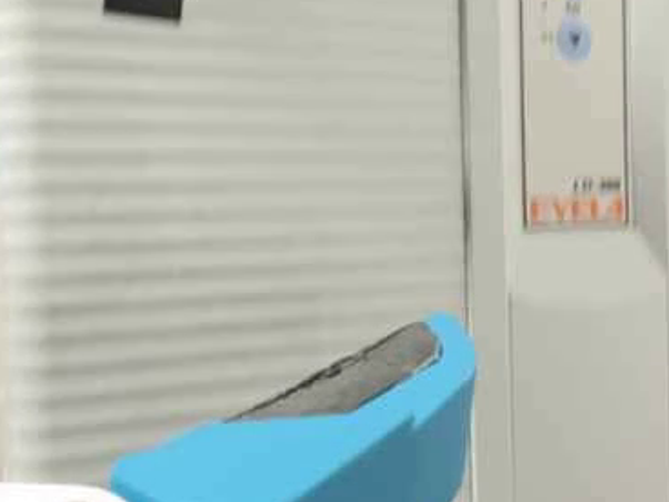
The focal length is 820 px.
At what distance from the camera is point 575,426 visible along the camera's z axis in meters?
0.242

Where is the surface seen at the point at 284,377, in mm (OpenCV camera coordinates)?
(-13, 33, 213)

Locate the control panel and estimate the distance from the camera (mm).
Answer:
(575, 124), 240 mm

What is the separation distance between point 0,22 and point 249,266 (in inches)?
3.20

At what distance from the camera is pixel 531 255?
0.237 metres

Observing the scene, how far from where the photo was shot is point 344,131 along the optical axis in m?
0.213

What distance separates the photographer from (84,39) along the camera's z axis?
19.0cm

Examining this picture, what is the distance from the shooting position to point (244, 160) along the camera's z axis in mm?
205

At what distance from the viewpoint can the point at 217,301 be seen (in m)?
0.205

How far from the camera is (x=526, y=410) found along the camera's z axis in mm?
238

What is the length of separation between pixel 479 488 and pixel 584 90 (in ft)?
0.389

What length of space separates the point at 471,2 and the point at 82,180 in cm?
11.3

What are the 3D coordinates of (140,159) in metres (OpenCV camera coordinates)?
(-0.047, -0.022, 0.196)

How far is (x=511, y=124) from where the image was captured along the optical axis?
0.767 ft

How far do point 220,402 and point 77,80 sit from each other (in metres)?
0.085
